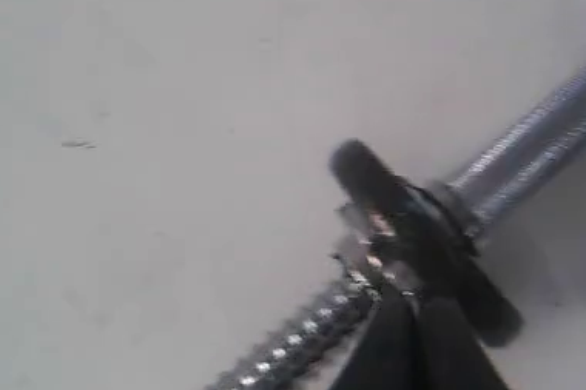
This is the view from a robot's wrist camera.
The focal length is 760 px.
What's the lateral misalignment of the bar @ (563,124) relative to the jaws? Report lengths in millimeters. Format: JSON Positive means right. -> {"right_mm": 54}
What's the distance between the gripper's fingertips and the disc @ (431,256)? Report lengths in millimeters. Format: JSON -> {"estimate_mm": 104}
